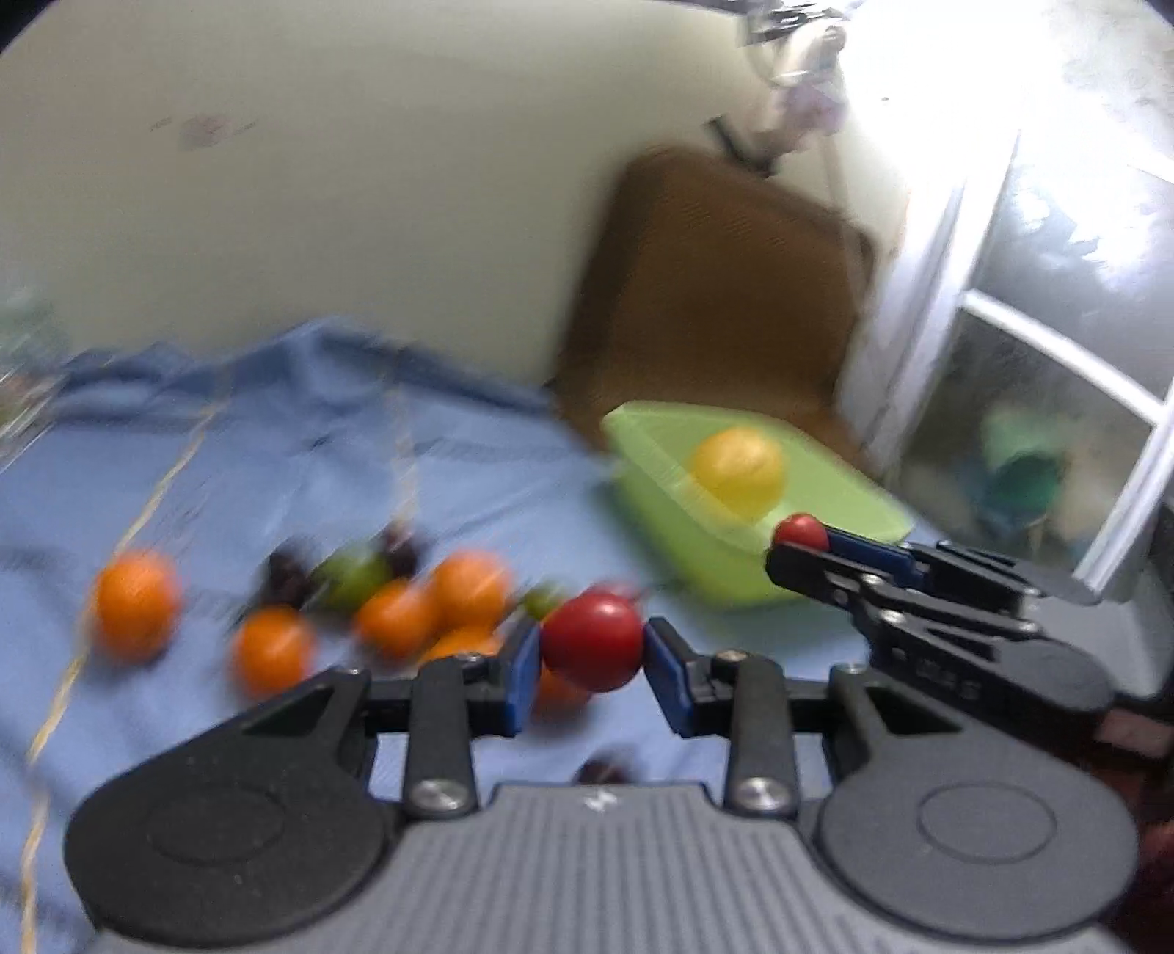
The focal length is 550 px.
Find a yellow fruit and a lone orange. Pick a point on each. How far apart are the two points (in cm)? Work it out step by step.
Yellow fruit: at (738, 467), depth ≈ 34.7 cm
Lone orange: at (136, 602), depth ≈ 15.1 cm
Difference in the image plane ≈ 27.5 cm
Depth difference = 34.7 − 15.1 = 19.6 cm
Total distance = √(difference in the image plane² + depth difference²) = √(27.5² + 19.6²) = 33.8 cm
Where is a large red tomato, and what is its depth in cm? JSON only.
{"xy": [593, 641], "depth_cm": 13.8}
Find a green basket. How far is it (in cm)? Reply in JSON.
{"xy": [844, 507], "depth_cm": 38.3}
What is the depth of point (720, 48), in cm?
37.0
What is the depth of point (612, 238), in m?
0.441
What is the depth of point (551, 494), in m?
0.364
